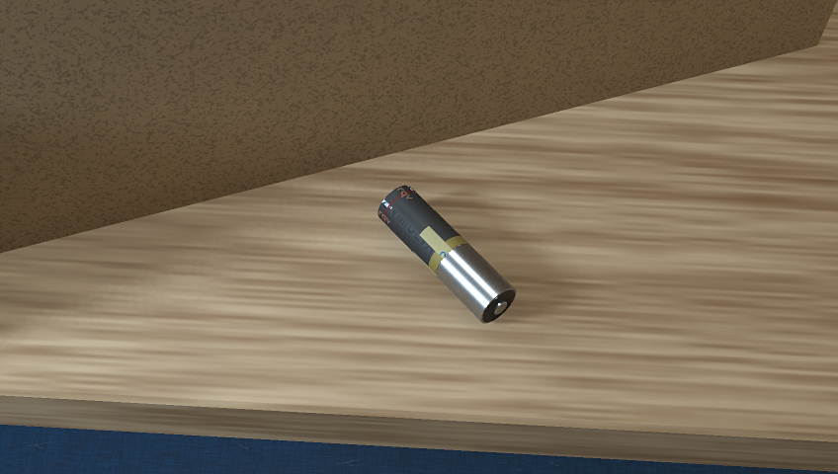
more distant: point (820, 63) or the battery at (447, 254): point (820, 63)
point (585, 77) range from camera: 45 cm
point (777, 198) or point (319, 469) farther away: point (319, 469)
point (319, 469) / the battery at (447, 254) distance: 79 cm
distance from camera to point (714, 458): 39 cm
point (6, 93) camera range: 35 cm
